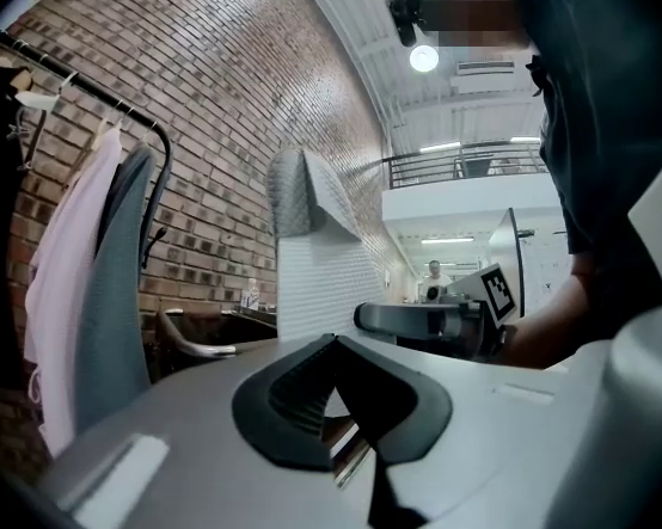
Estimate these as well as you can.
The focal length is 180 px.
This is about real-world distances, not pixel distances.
Any idea how far pixel (269, 110) is from pixel (437, 176)?
3.30 m.
Which is closer to the camera if you compare pixel (483, 178) and pixel (439, 123)?
Pixel (483, 178).
Tell me how far into the scene pixel (197, 208) sits, measured from the camera.
0.59 m.
